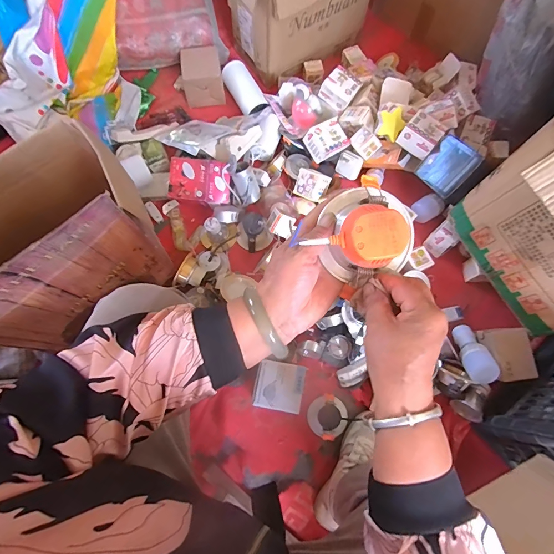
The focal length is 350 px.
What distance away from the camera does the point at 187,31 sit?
985 millimetres

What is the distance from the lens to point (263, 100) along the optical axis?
99.0cm

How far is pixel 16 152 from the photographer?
592 mm

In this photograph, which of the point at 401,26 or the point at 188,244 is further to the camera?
the point at 401,26

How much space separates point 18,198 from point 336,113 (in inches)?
30.16

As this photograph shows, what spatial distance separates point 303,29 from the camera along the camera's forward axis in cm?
95.1

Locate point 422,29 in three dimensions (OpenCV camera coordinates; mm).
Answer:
(460, -784, 1111)

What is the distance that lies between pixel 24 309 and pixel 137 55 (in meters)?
0.827

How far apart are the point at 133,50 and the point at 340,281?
1.015 meters

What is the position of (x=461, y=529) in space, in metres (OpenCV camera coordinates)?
(0.132, 0.182, 0.252)

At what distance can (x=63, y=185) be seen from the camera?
2.354 feet

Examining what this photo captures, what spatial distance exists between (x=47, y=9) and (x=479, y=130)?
1.174 m

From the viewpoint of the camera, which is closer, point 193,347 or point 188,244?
point 193,347

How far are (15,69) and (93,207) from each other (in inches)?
30.23

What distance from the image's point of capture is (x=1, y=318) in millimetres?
507

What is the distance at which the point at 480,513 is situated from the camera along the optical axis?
26.8 cm

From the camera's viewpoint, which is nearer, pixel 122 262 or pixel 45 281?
pixel 45 281

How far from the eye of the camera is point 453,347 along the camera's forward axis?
77.4 cm

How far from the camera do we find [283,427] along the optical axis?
2.557 feet

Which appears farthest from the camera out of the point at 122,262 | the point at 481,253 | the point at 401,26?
the point at 401,26

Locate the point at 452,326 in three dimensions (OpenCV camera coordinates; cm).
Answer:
(41.2, 11.8, 82.4)

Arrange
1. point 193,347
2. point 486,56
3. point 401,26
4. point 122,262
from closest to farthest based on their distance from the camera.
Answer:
point 193,347, point 122,262, point 486,56, point 401,26

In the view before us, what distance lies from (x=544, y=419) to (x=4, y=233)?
108.3 centimetres
